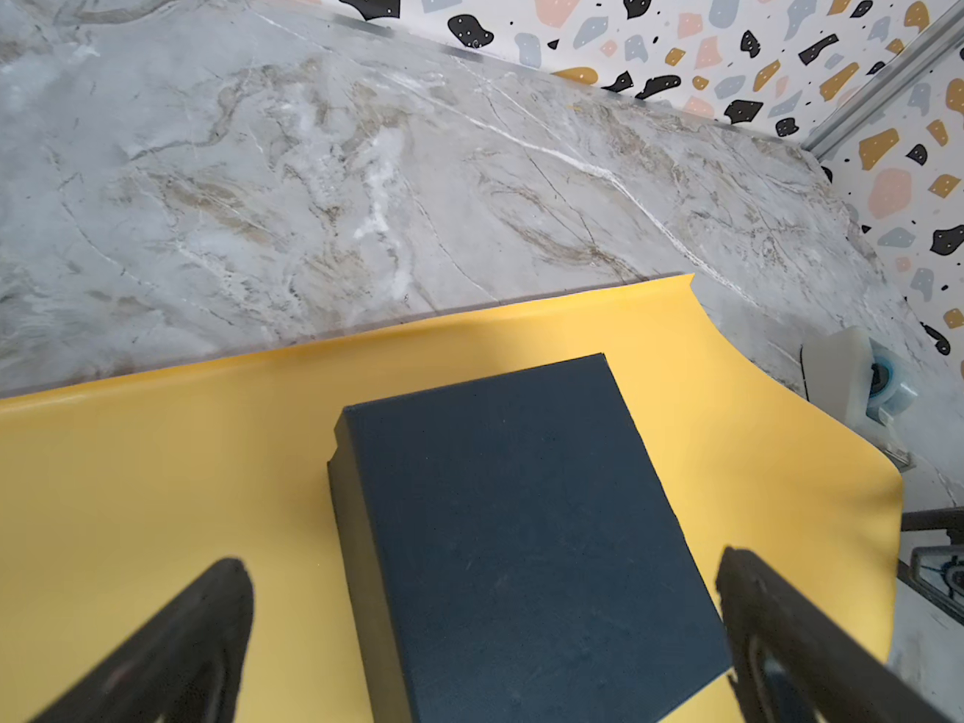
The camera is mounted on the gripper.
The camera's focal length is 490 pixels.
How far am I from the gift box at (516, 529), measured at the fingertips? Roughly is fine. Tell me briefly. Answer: approx 9 cm
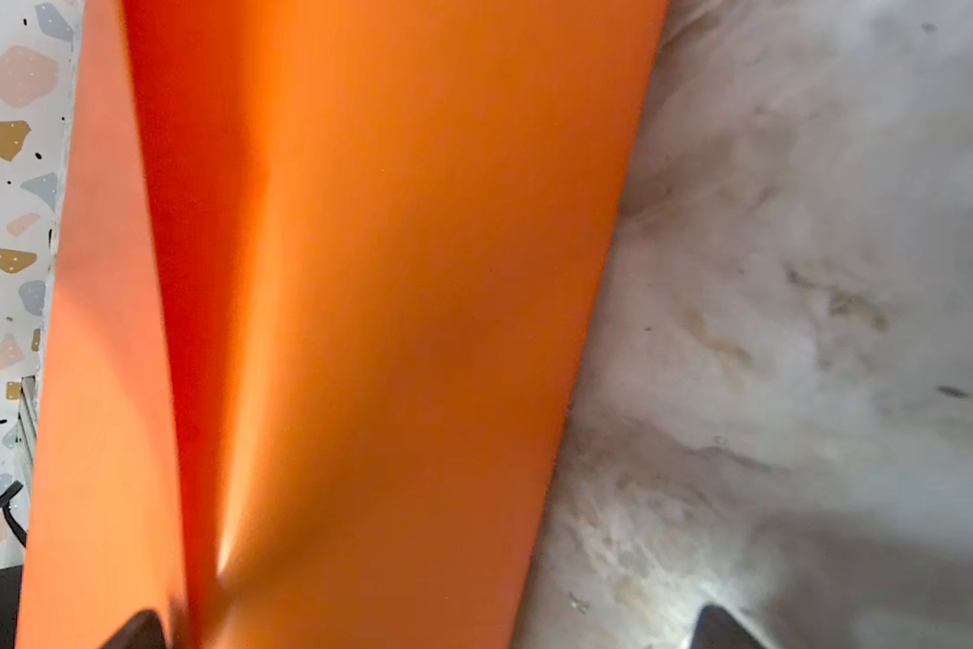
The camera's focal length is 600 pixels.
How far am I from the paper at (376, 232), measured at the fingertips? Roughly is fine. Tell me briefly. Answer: approx 6 cm
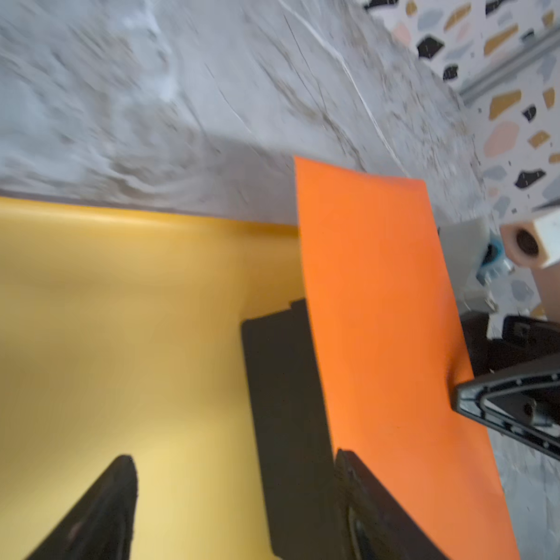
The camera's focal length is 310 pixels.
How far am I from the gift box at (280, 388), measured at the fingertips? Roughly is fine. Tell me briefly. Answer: approx 8 cm
